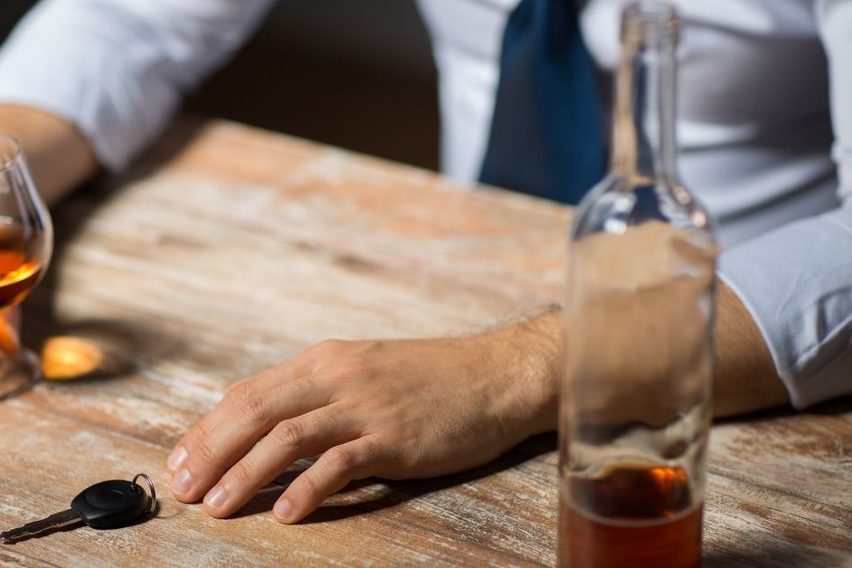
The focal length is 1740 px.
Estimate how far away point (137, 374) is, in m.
0.844
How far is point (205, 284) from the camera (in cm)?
92.2
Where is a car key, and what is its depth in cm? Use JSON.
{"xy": [96, 508], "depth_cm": 72.9}
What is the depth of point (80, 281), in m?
0.930
